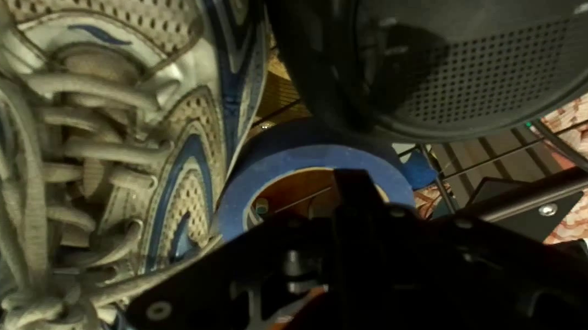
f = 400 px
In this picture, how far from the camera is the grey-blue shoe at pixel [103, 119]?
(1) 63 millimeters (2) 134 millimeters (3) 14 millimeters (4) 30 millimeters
(2) 134 millimeters
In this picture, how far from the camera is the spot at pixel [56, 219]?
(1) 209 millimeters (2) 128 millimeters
(2) 128 millimeters
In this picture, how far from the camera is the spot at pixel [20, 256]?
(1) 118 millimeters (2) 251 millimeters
(1) 118 millimeters
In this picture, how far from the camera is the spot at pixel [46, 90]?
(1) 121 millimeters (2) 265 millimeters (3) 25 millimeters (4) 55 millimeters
(1) 121 millimeters
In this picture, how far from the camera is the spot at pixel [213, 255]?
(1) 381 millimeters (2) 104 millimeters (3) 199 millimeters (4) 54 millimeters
(2) 104 millimeters
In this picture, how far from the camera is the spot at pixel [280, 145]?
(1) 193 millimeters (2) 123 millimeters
(1) 193 millimeters
